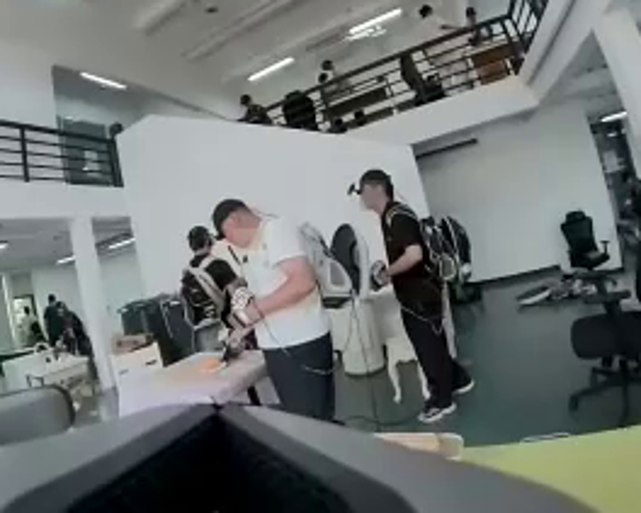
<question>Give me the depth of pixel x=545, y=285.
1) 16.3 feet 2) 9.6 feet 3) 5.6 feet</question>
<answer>1</answer>
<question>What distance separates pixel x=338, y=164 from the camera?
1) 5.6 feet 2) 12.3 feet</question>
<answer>2</answer>
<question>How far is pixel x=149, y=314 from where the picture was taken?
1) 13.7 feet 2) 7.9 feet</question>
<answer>1</answer>
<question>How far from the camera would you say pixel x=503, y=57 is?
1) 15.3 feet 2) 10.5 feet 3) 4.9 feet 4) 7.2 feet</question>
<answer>1</answer>
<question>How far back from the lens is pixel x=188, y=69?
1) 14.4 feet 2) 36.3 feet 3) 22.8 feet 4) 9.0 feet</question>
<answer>3</answer>
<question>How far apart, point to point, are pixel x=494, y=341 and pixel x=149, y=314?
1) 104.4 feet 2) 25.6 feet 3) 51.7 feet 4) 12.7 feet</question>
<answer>4</answer>
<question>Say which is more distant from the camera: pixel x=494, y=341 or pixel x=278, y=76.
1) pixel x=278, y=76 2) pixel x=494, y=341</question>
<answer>1</answer>
